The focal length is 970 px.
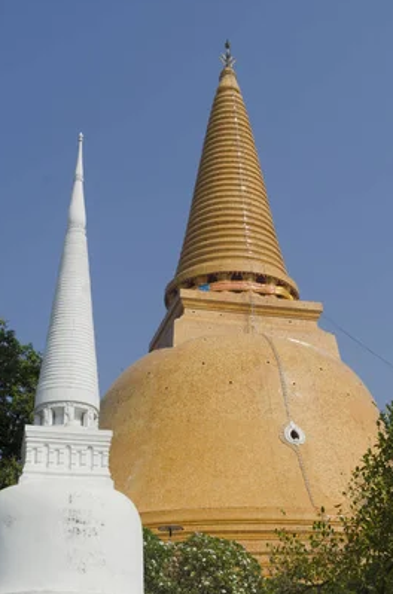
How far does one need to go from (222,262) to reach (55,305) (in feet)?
65.5

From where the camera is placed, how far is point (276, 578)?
51.1 feet

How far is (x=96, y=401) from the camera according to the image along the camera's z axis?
23848 mm

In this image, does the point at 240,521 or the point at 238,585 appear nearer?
the point at 238,585

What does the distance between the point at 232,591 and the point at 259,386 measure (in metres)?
12.0

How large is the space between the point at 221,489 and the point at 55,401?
9.72m

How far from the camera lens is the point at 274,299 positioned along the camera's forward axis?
1678 inches

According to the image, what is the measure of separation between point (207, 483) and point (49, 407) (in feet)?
31.9

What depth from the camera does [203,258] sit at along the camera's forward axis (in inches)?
1781

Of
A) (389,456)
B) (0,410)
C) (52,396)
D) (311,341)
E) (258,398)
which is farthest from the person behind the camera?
(311,341)

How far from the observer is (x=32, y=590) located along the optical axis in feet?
62.3

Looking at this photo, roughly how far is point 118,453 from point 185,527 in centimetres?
513

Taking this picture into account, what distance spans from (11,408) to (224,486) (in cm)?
738

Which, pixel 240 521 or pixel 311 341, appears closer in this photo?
pixel 240 521

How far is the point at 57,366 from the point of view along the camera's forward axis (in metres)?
23.9

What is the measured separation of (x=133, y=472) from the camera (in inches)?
1286

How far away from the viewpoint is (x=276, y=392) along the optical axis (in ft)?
114

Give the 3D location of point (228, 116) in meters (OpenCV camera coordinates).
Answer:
(1.65, -9.27, 50.45)

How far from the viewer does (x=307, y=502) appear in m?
30.9

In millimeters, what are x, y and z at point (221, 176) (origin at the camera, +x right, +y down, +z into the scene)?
(1210, -5909, 47968)

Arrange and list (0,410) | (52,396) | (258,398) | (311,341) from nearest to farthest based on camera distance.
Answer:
(52,396)
(0,410)
(258,398)
(311,341)

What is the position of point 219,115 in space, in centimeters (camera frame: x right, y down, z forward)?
(120, -940, 5075)

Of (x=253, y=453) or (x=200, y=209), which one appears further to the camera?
(x=200, y=209)
